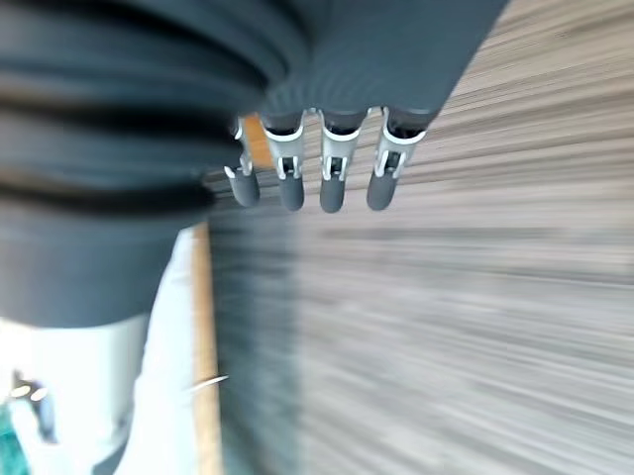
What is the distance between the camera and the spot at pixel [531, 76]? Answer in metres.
0.478 meters from the camera.
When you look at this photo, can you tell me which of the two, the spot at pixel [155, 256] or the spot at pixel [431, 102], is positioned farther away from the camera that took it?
It would be the spot at pixel [155, 256].
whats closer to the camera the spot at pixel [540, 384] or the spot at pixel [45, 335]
The nearer one is the spot at pixel [45, 335].
